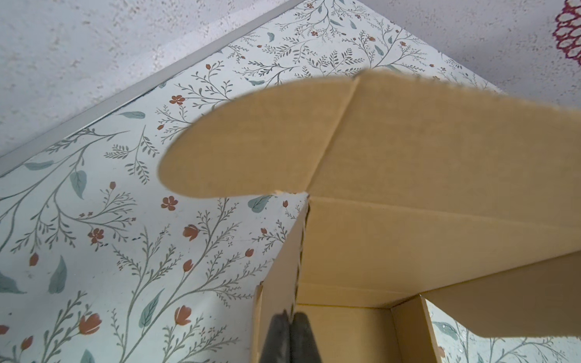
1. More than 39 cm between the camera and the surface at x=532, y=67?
Yes
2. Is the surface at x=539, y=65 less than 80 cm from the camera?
Yes
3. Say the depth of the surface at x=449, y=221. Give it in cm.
Approximately 9.2 cm
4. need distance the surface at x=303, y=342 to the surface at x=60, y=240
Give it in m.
Approximately 0.274 m
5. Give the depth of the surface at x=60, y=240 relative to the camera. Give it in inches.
Approximately 9.6 in
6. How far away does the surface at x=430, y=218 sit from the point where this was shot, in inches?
Approximately 3.6 in
